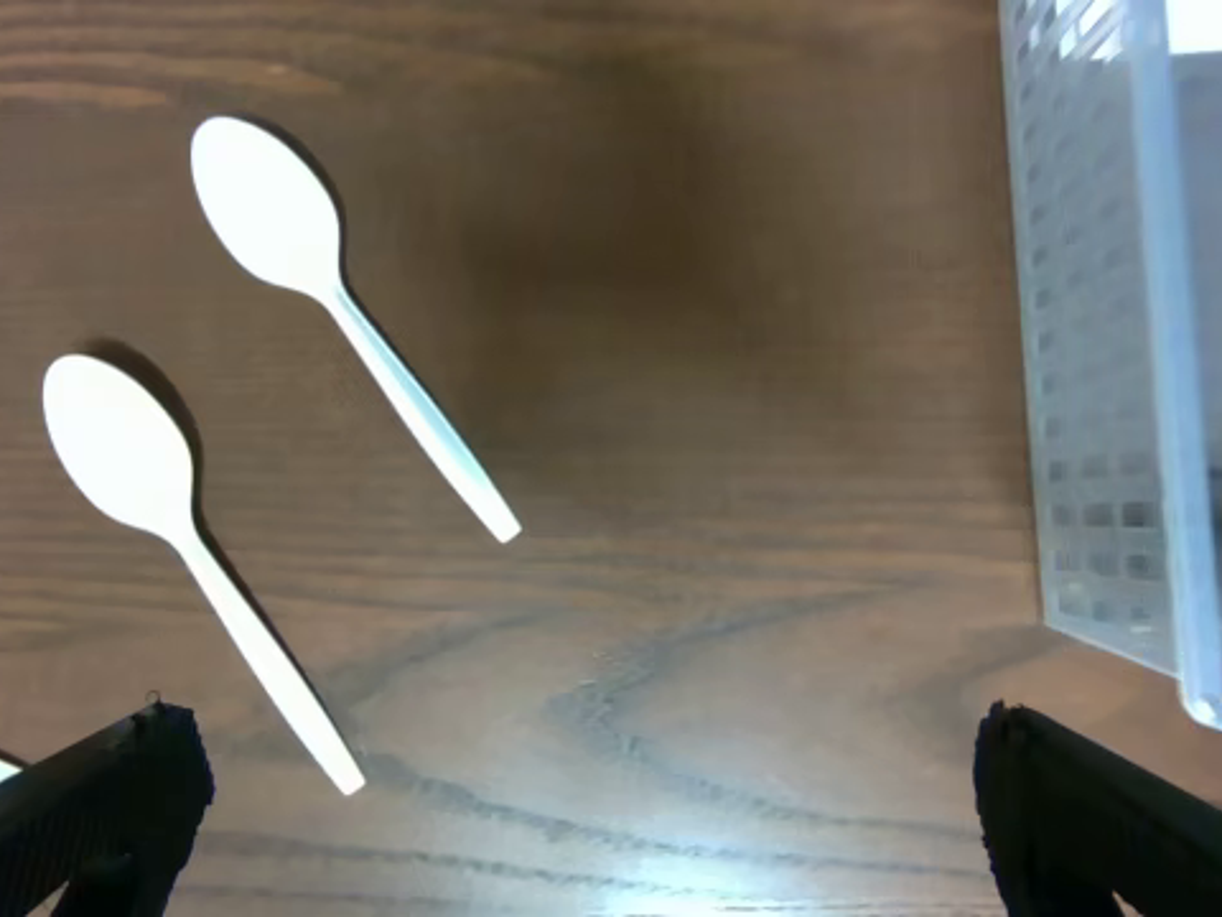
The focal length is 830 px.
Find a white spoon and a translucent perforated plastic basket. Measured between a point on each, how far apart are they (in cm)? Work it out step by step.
White spoon: pixel (263, 199), depth ~ 28.0 cm
Translucent perforated plastic basket: pixel (1197, 105), depth ~ 27.4 cm
Offset across the image ~ 31.6 cm
Depth offset = 28.0 - 27.4 = 0.6 cm
Distance = sqrt(offset across the image**2 + depth offset**2) = sqrt(31.6**2 + 0.6**2) = 31.6 cm
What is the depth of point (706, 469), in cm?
27.4
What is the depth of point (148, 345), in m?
0.283
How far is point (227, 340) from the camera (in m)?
0.282
